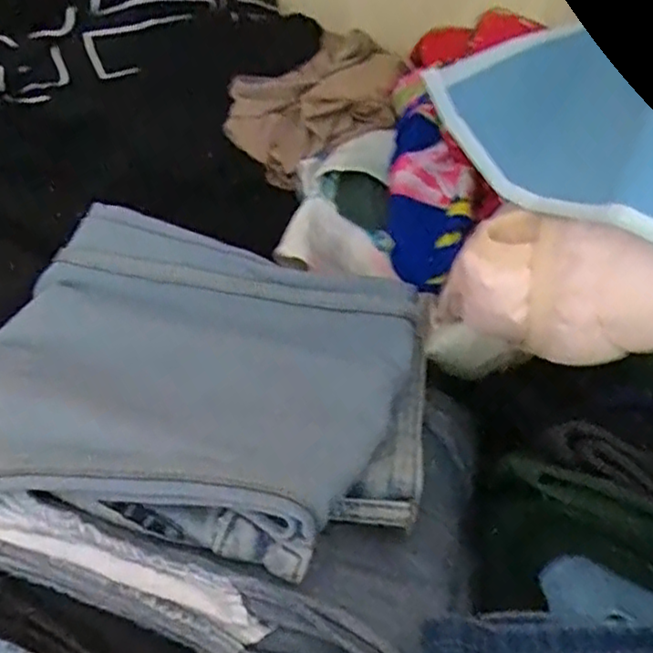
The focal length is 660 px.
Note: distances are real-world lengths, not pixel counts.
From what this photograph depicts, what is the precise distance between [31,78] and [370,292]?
0.292 metres

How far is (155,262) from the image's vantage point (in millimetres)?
409

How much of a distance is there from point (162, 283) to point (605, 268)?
0.821 ft

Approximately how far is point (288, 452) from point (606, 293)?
146 mm

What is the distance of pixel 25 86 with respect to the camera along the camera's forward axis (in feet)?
1.541

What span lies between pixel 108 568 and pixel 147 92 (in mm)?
377

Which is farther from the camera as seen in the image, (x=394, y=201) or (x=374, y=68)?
(x=374, y=68)

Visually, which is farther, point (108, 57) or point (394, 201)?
point (108, 57)

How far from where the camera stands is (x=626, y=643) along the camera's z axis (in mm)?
249

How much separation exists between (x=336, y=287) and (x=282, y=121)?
162 millimetres

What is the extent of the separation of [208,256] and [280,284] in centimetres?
5.0

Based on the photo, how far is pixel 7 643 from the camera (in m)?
0.290

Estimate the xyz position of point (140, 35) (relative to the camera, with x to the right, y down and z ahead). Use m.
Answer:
(-0.130, -0.205, 0.467)

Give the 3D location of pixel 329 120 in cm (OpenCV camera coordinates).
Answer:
(0.2, -14.6, 47.3)

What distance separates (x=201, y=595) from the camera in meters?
0.262

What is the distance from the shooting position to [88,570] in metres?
0.274

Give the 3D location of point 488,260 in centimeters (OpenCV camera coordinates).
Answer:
(7.0, -2.8, 28.5)

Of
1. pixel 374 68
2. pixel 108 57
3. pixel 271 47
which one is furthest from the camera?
pixel 271 47

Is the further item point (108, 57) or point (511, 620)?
point (108, 57)

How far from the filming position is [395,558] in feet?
0.974

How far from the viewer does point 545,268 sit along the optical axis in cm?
28.0

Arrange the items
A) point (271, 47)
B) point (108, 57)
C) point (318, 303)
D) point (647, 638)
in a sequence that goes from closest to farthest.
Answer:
1. point (647, 638)
2. point (318, 303)
3. point (108, 57)
4. point (271, 47)

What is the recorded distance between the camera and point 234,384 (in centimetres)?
32.9
